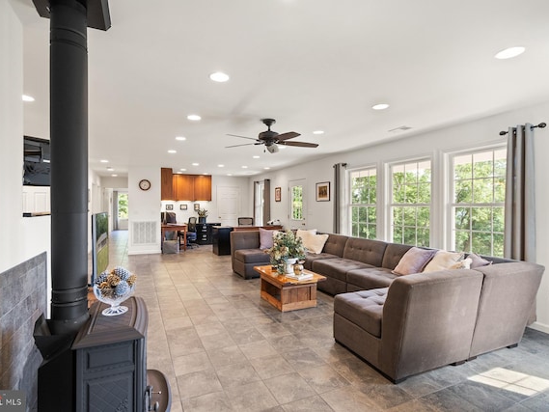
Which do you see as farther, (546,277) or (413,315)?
(546,277)

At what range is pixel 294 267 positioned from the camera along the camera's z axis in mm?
4129

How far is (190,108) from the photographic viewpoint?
3.40 meters

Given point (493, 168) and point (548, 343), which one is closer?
point (548, 343)

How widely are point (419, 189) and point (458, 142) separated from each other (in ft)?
3.08

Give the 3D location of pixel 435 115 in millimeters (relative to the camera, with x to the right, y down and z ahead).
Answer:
(2012, -1135, 3728)

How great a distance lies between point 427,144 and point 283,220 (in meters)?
5.03

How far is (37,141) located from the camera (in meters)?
2.07

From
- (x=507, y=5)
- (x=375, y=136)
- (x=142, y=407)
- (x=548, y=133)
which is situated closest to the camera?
(x=142, y=407)

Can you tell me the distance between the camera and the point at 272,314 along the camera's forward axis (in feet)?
12.2

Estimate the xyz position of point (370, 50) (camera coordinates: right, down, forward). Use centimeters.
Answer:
(71, -114, 218)

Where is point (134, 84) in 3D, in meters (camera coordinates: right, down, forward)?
(-1.31, -1.14, 2.72)

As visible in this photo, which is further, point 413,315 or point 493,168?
point 493,168

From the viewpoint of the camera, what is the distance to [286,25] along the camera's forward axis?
1853 millimetres

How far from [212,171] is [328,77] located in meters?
7.65

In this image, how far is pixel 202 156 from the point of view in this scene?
22.4 ft

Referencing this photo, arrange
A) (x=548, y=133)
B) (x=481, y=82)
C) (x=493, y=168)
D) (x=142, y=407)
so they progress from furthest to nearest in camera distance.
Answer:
(x=493, y=168) > (x=548, y=133) > (x=481, y=82) > (x=142, y=407)

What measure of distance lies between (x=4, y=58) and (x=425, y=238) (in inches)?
204

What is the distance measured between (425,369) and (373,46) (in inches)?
99.2

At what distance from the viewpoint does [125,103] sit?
10.5 ft

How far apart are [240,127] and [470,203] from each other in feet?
11.2

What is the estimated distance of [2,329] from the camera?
1382 millimetres

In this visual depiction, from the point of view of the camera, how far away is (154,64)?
2.34 metres
